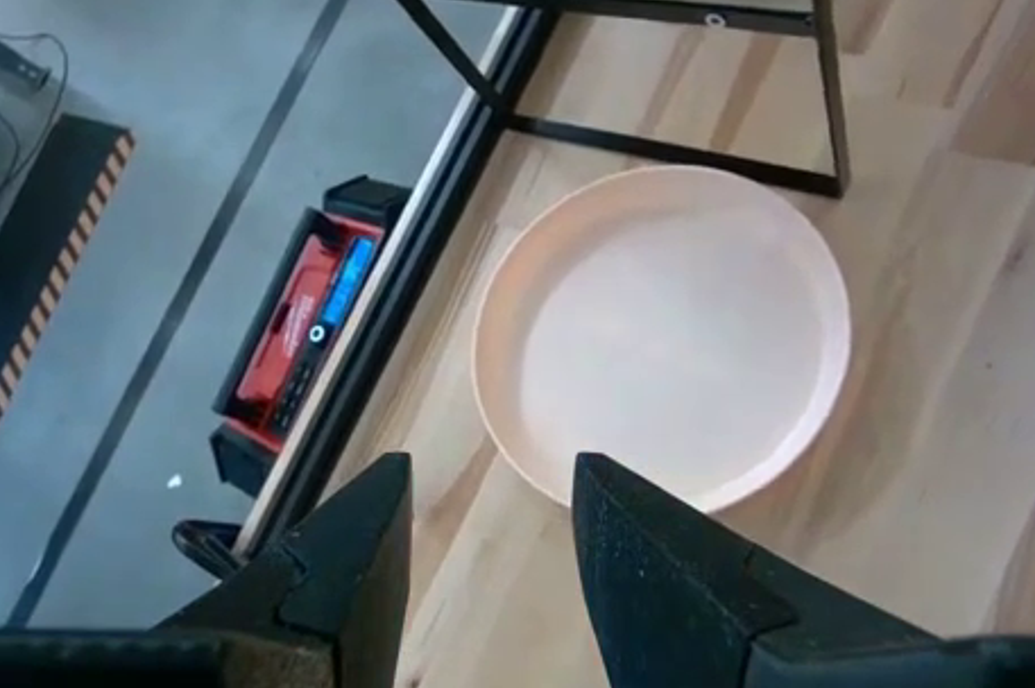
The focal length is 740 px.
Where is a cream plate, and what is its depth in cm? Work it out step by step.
Position in the image: (669, 333)
Edge pixels: (472, 328), (850, 346)
Size in pixels = sqrt((850 - 472)^2 + (346 - 328)^2) = 378 px
Real size: about 18.7 cm
Distance from the camera = focal length * real size / size in pixels = 740 * 18.7 / 378 = 36.6 cm
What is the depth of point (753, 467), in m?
0.340
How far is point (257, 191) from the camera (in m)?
1.912
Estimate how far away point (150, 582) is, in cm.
168.8
